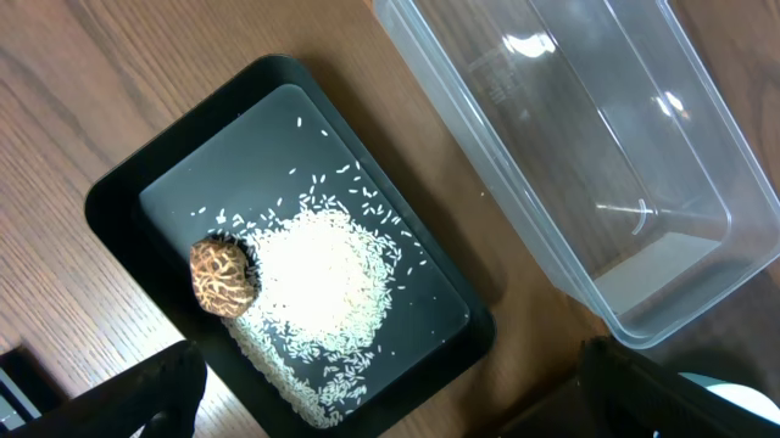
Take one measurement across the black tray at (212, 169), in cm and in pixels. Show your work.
Actual span ≈ 28.5 cm
Edges: (178, 122), (403, 415)
Span in pixels = √((403 − 178)² + (415 − 122)²) = 369 px
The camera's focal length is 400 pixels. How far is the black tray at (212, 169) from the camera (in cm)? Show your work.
Depth = focal length × actual span ÷ span in pixels = 400 × 28.5 ÷ 369 = 30.9 cm
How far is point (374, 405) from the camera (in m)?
0.33
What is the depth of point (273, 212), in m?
0.32
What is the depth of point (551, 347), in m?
0.34
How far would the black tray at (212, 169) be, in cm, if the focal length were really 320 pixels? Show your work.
Depth = focal length × actual span ÷ span in pixels = 320 × 28.5 ÷ 369 = 24.7 cm
